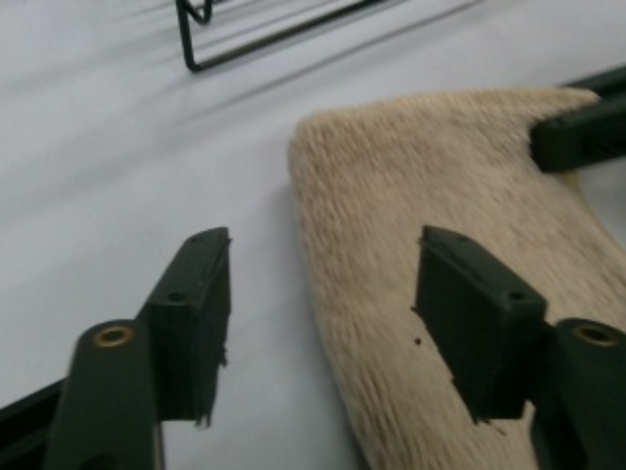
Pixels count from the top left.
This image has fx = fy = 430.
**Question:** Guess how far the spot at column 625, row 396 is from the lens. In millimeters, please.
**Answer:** 57 millimeters

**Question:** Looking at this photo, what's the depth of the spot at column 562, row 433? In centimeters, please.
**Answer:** 6.5 centimeters

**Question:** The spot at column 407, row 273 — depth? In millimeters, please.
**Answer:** 154 millimeters

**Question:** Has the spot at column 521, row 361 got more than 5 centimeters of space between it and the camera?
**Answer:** yes

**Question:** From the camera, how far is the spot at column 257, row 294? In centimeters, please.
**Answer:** 15.8 centimeters

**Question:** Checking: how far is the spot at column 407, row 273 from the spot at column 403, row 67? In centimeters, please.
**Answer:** 12.6 centimeters

